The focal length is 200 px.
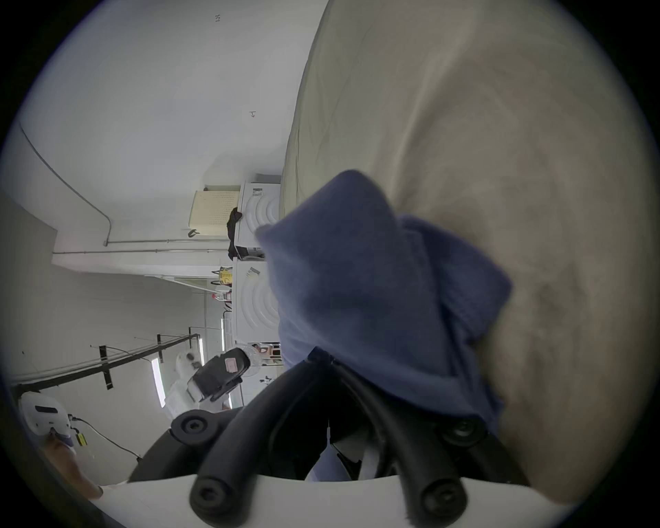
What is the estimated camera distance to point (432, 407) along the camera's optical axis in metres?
0.049

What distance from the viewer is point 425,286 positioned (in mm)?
63

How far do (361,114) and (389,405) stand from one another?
171 mm

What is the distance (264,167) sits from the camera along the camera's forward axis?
1437mm

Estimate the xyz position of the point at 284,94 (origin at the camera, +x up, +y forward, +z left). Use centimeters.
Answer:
(94.5, 79.6, 25.3)

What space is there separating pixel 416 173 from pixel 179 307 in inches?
195.01

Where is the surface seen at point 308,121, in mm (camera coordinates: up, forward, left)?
(301, 339, 47)

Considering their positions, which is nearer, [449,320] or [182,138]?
[449,320]

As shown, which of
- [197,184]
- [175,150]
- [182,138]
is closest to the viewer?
[182,138]

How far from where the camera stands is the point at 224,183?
1.564 m

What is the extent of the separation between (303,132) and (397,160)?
1.340 ft

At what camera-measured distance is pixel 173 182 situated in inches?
53.25

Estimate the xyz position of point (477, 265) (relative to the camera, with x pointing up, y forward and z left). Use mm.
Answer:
(-1, 50, -47)

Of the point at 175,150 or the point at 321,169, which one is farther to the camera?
the point at 175,150

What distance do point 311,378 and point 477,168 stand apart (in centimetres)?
10.0

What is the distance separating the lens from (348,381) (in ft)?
0.231

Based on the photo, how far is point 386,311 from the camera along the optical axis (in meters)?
0.065

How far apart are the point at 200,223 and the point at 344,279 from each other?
70.76 inches

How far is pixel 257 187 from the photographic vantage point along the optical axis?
56.41 inches

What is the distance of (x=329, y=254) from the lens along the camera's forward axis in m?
0.073

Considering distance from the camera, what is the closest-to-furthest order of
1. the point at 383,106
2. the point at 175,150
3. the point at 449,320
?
the point at 449,320 → the point at 383,106 → the point at 175,150

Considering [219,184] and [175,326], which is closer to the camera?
[219,184]

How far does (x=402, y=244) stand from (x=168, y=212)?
278.2 centimetres
